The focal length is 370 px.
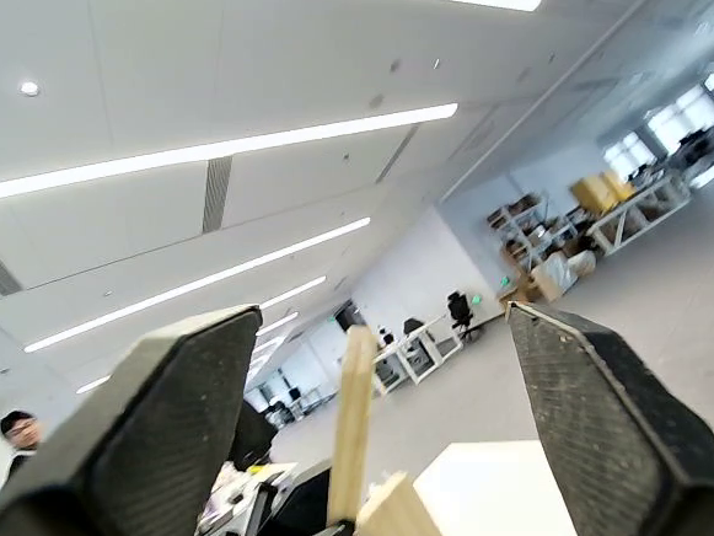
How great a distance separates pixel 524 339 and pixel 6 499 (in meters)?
0.093

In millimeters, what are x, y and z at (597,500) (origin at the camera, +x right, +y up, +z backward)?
(41, -40, -59)

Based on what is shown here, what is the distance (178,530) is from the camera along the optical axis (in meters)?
0.063

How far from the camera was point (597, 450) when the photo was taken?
0.193 ft

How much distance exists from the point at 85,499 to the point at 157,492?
0.049 feet

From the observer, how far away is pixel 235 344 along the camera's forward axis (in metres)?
0.086

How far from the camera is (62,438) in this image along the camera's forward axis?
5.0cm

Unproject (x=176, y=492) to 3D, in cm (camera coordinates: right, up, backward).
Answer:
(-3.0, -3.8, -6.2)

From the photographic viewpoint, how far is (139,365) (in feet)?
0.206

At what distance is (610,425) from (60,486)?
7.5 centimetres

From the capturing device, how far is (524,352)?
8.9 centimetres

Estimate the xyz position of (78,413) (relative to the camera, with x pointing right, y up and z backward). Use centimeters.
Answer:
(-4.0, -2.1, -5.4)

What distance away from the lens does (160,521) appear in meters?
0.058

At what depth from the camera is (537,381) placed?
0.267 feet

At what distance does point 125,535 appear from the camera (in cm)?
5.0
